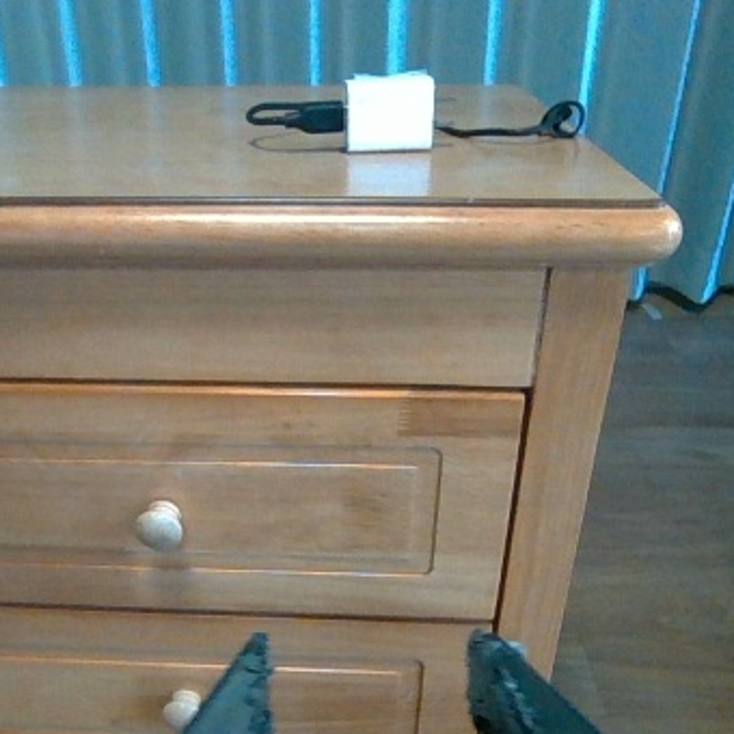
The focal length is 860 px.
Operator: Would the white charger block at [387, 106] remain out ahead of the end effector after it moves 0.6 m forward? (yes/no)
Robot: No
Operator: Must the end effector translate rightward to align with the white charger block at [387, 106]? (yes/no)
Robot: Yes
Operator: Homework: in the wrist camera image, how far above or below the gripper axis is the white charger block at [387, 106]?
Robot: Up: 0.006 m
